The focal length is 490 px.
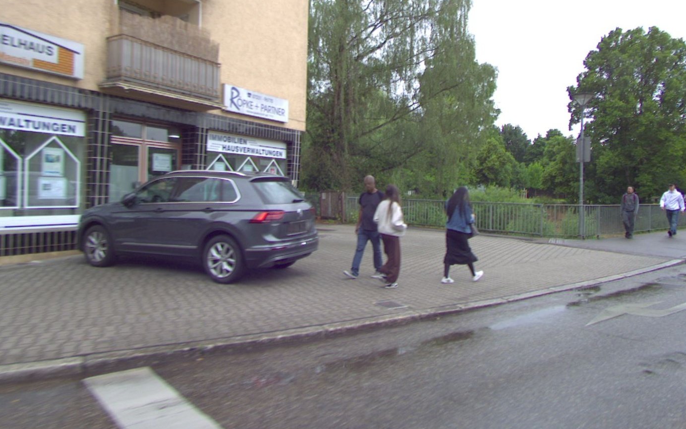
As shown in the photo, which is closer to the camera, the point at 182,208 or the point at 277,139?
the point at 182,208

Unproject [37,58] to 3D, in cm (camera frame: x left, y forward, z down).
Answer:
(540, 848, -264)

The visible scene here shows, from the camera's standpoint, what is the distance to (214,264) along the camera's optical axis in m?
7.36

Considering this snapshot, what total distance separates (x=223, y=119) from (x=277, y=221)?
6.28m

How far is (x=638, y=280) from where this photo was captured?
895cm

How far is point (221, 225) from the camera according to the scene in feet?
23.8

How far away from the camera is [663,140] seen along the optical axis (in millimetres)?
54830

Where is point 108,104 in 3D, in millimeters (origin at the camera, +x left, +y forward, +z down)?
(4782, 9894, -2151)

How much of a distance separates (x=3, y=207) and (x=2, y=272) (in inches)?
54.7

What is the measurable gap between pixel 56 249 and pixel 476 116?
23449 millimetres

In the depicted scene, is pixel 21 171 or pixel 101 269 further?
pixel 21 171

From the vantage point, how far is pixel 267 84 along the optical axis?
13.9m

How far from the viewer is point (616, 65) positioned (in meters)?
59.2

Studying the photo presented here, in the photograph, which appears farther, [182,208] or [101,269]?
[101,269]

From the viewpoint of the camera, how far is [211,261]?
7.35 metres

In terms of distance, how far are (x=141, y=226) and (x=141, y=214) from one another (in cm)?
19

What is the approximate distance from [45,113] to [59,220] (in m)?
1.98

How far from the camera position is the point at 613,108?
5353 cm

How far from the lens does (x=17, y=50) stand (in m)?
8.22

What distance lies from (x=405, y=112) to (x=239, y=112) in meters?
16.9

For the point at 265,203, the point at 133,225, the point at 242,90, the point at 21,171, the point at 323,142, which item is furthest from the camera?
the point at 323,142

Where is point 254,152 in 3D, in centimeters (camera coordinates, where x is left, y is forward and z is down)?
(255, 1402, -171)

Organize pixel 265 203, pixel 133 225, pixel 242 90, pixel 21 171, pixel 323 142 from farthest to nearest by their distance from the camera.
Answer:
pixel 323 142, pixel 242 90, pixel 21 171, pixel 133 225, pixel 265 203
